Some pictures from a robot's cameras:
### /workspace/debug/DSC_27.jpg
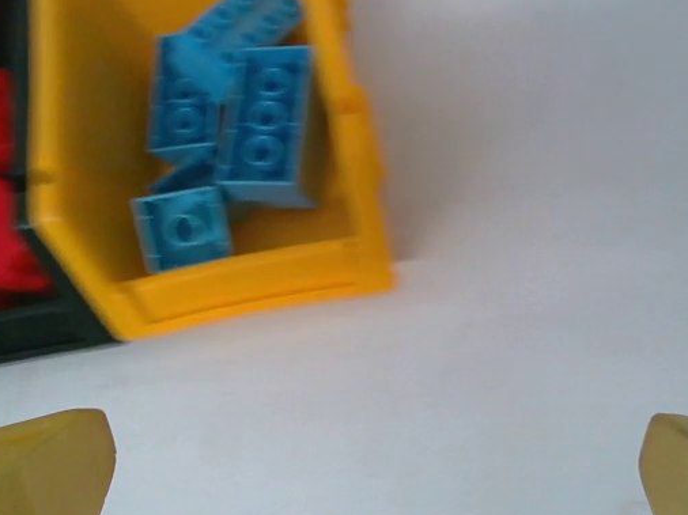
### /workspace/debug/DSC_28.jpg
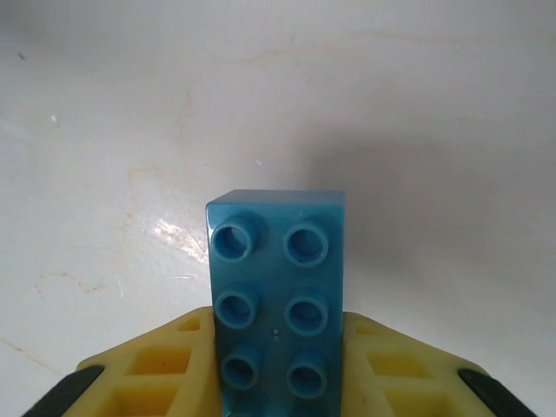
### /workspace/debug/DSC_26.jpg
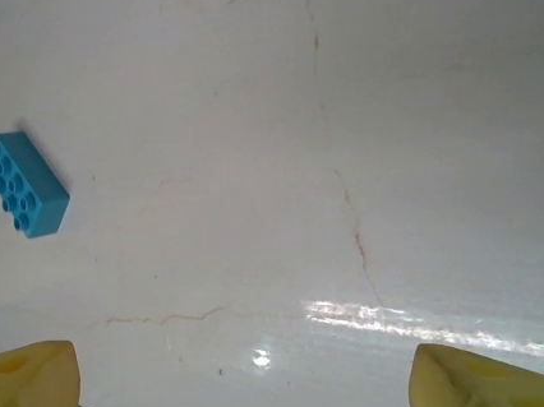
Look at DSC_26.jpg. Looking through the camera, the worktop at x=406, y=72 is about 16 cm away.
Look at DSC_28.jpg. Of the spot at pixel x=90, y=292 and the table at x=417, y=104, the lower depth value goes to the table at x=417, y=104.
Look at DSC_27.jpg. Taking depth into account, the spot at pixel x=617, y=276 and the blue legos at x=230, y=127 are 18 cm apart.
